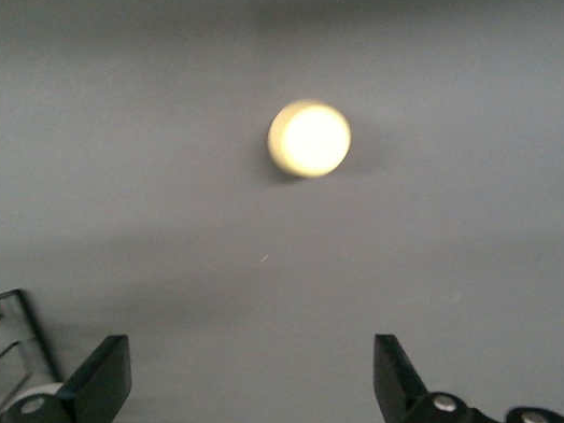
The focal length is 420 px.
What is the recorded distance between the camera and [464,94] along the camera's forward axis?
17.45 inches

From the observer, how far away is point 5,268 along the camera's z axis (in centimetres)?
45.2

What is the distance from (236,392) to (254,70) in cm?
36.9

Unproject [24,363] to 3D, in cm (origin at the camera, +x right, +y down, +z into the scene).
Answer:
(-29.9, 17.6, 47.5)

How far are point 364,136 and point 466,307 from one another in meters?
0.24

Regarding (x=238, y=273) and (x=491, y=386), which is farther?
(x=491, y=386)

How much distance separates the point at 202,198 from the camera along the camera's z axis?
17.68 inches

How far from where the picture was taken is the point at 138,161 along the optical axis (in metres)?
0.44

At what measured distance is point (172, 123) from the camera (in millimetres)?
431

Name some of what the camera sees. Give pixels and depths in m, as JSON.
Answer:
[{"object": "yellow cup", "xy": [308, 139], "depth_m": 0.355}]

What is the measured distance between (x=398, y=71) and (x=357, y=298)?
253mm

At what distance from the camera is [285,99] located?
43.4cm

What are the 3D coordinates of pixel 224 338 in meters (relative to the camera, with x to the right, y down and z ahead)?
(-0.067, 0.147, 0.483)

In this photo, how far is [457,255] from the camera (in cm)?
47.9

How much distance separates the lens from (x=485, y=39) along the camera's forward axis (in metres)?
0.43

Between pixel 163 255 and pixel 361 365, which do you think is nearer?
pixel 163 255

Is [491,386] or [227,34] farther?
[491,386]

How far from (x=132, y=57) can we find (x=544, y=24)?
42.7 centimetres
